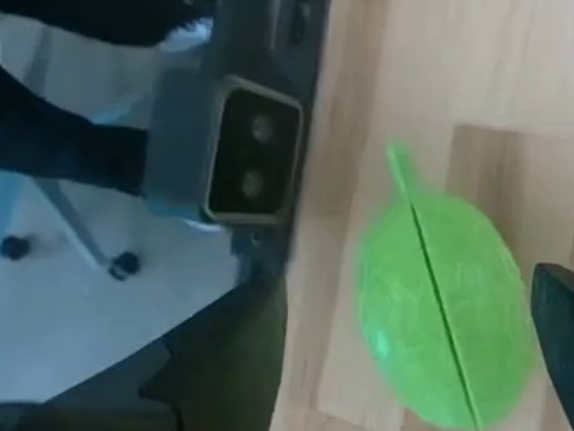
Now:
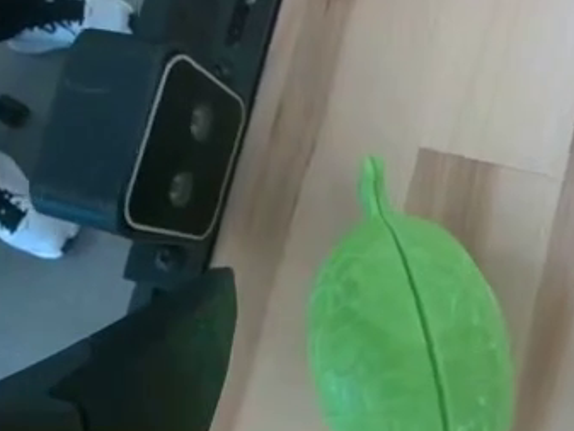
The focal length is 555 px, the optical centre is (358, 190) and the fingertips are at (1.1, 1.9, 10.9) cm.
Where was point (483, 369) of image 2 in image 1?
[490, 320]
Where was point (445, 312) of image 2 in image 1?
[452, 278]
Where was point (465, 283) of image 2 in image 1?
[476, 249]
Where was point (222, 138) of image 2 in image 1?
[282, 139]
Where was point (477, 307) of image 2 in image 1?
[485, 271]
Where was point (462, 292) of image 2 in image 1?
[470, 259]
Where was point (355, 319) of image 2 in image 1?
[382, 284]
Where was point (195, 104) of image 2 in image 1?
[254, 116]
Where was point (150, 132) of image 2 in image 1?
[217, 146]
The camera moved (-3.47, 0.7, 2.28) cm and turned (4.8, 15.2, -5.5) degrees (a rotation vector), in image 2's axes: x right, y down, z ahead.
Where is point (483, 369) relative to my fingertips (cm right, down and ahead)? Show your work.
In image 1: (490, 320)
Lens distortion: small
With the camera's turn undone = (490, 320) rotated by (-4.8, -15.2, 5.5) degrees = (327, 372)
Disparity in x = 327 - 483 = -156 px
Pixels from centre = 327 - 358 = -31 px
Depth = (focal length * move right - pixels from centre * move ahead) / disparity = (555 * (-3.47) - (-31) * 2.28) / (-156) = (-1925.85 - (-70.68)) / (-156) = -1855.17 / (-156) = 11.9 cm
Right of the camera = (x - centre x) * depth / focal length = (483 - 358) * 11.9 / 555 = 2.7 cm
Down from the camera = (y - centre y) * depth / focal length = (369 - 190) * 11.9 / 555 = 3.8 cm
Offset = (right, down, depth) - fingertips = (2.7, 3.8, 11.9) - (1.1, 1.9, 10.9) = (1.6, 1.9, 1.0) cm
Would the fingertips close on that exact spot? no
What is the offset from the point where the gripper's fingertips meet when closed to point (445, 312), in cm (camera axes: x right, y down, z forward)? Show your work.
In image 1: (452, 278)
Lens distortion: small
With the camera's turn undone = (452, 278) rotated by (-4.8, -15.2, 5.5) degrees = (293, 327)
Disparity in x = 293 - 445 = -152 px
Pixels from centre = 293 - 358 = -65 px
Depth = (focal length * move right - pixels from centre * move ahead) / disparity = (555 * (-3.47) - (-65) * 2.28) / (-152) = (-1925.85 - (-148.2)) / (-152) = -1777.65 / (-152) = 11.7 cm
Right of the camera = (x - centre x) * depth / focal length = (445 - 358) * 11.7 / 555 = 1.8 cm
Down from the camera = (y - centre y) * depth / focal length = (312 - 190) * 11.7 / 555 = 2.6 cm
Offset = (right, down, depth) - fingertips = (1.8, 2.6, 11.7) - (1.1, 1.9, 10.9) = (0.7, 0.7, 0.8) cm
Would the fingertips close on that exact spot? yes
